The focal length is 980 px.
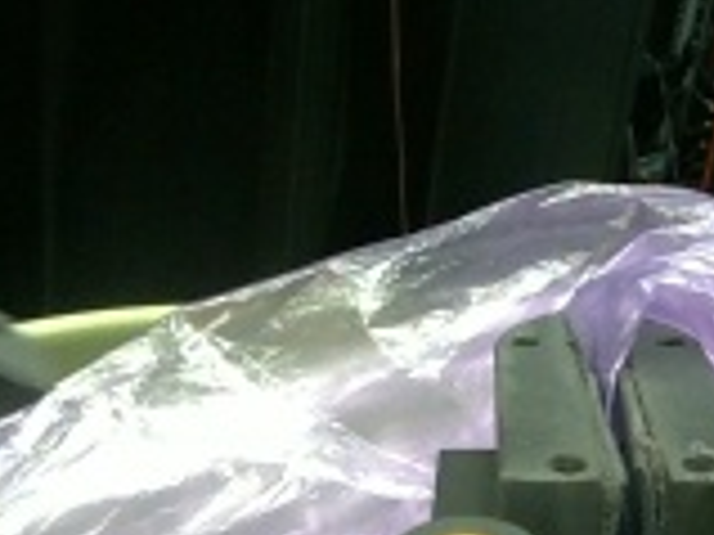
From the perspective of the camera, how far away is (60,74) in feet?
4.612

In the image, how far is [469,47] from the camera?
1595 mm

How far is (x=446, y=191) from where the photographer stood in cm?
169.2

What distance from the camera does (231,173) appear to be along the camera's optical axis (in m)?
1.622

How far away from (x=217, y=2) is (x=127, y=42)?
0.146 m

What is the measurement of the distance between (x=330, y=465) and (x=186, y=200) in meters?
1.500

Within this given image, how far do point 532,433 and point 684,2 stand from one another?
2014 mm

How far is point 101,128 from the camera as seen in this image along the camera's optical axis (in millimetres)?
1469

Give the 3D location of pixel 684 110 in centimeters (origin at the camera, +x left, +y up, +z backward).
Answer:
(-68.0, 32.7, -196.5)

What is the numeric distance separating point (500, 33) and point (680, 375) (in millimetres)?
1531

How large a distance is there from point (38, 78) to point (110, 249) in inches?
11.16

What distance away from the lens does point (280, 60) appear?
5.072 feet

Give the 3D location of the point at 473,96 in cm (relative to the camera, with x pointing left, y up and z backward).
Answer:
(-19.7, 28.0, -161.5)

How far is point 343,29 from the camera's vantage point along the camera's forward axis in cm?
155.1

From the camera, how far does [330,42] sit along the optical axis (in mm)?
1544

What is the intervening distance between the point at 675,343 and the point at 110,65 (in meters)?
1.419

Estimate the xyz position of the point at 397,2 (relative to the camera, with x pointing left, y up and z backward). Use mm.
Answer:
(-69, 410, -1547)

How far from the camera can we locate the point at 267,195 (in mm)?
1640
